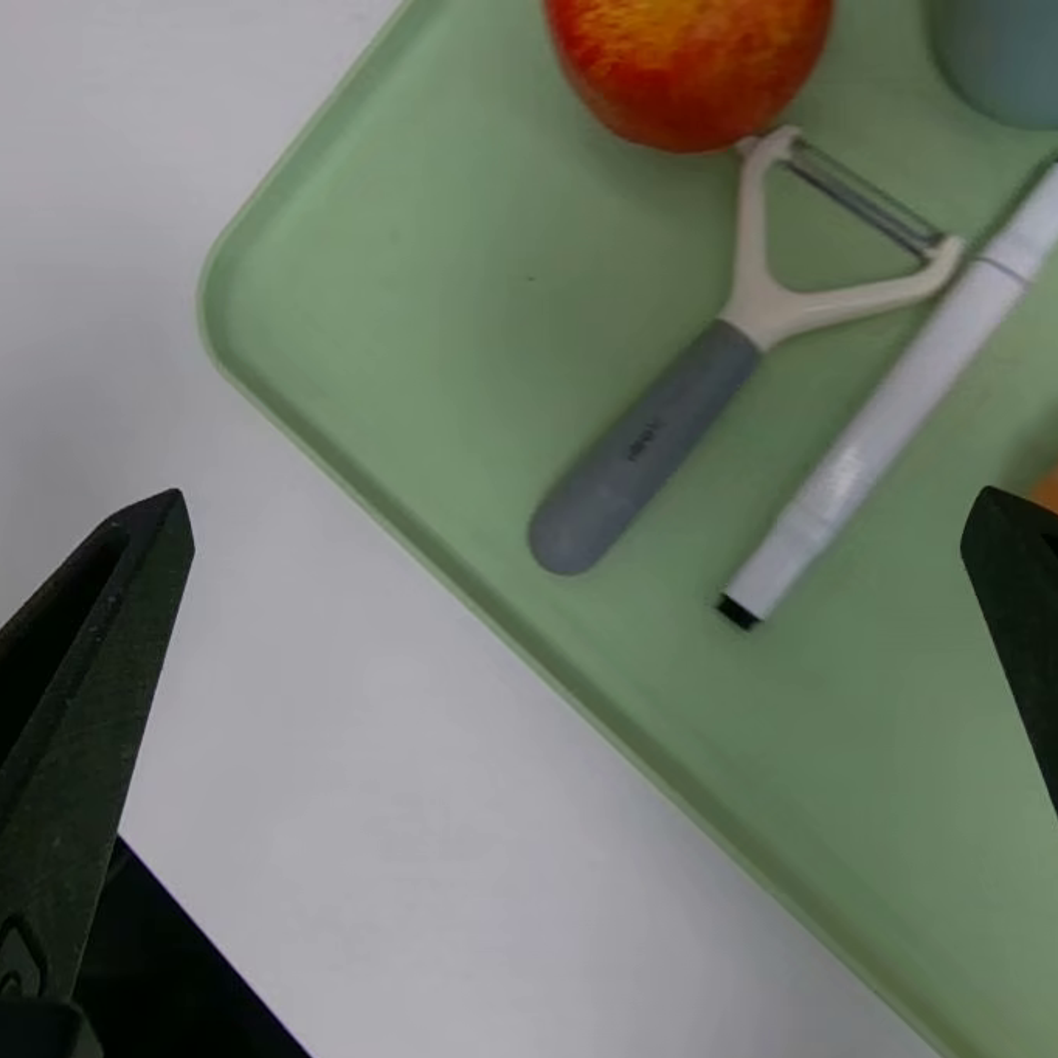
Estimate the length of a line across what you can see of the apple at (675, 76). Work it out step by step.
True span: about 6.2 cm
Opposite edges: (567, 76), (807, 76)
Span in the image = 807 - 567 = 240 px
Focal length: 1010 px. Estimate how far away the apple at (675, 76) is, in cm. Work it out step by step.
Depth = focal length * true span / span in the image = 1010 * 6.2 / 240 = 26.1 cm
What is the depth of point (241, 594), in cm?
33.4
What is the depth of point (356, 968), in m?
0.314
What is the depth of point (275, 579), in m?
0.330
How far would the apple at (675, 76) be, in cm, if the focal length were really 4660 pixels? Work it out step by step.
Depth = focal length * true span / span in the image = 4660 * 6.2 / 240 = 120.4 cm
